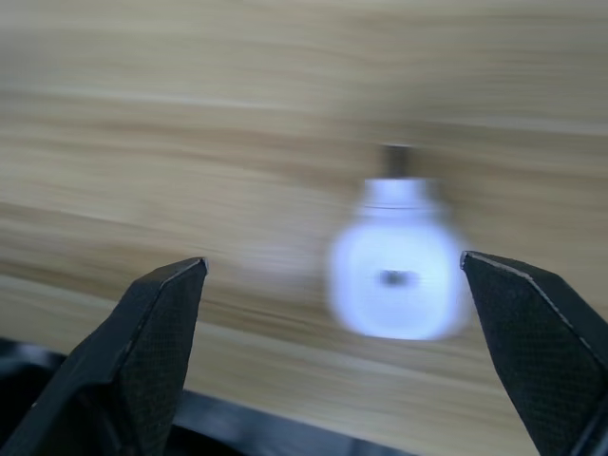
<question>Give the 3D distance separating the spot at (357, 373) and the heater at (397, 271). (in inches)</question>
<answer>The distance is about 3.4 in.</answer>
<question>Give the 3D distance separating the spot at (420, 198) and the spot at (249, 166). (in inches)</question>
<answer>The distance is about 3.6 in.</answer>
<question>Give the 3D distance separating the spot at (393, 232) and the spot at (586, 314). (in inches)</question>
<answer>The distance is about 2.8 in.</answer>
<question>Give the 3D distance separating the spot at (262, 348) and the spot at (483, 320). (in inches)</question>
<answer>The distance is about 5.4 in.</answer>
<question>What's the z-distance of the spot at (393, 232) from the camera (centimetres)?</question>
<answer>Depth: 13.3 cm.</answer>
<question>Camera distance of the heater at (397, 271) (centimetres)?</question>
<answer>I'd say 13.4 cm.</answer>
